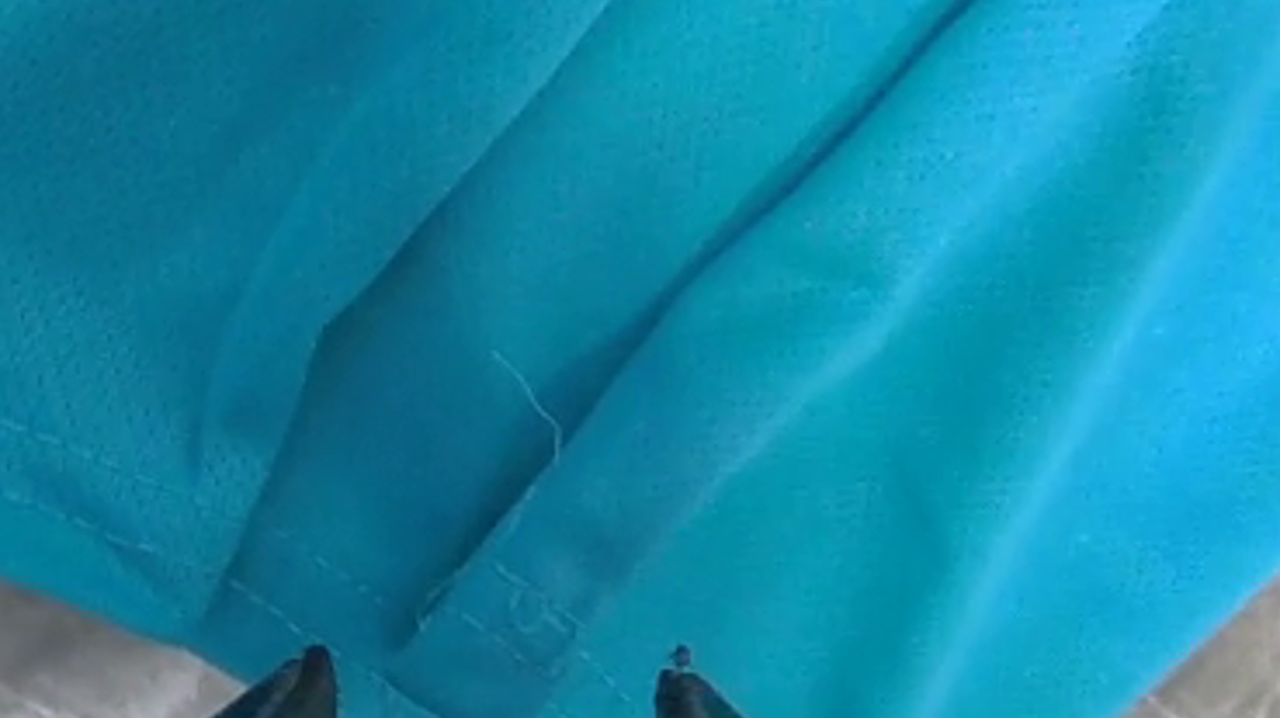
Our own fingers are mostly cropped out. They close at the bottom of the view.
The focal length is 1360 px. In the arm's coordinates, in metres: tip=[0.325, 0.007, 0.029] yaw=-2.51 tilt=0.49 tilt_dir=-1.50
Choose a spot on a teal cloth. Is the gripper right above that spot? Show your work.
Teal cloth: pixel (584, 143)
Spot straight below the gripper: (463, 629)
Offset right in the picture ≈ 0.014 m
Offset up in the picture ≈ 0.055 m
Picture right, in the arm's axes = (cos(yaw), sin(yaw)) = (cos(-2.51), sin(-2.51)) = (-0.807, -0.590)
Picture up, in the arm's axes = (-sin(yaw), cos(yaw)) = (0.590, -0.807)
Move = offset right · picture right + offset up · picture up = 0.014 · (-0.807, -0.590) + 0.055 · (0.590, -0.807) = (0.021, -0.053) m
Target = tip + move = (0.325, 0.007) + (0.021, -0.053) = (0.346, -0.046) m
Length of the move = √(0.021² + (-0.053)²) = 0.057 m
Lined up (within 0.02 m)? 0.057 ≥ 0.02, so no
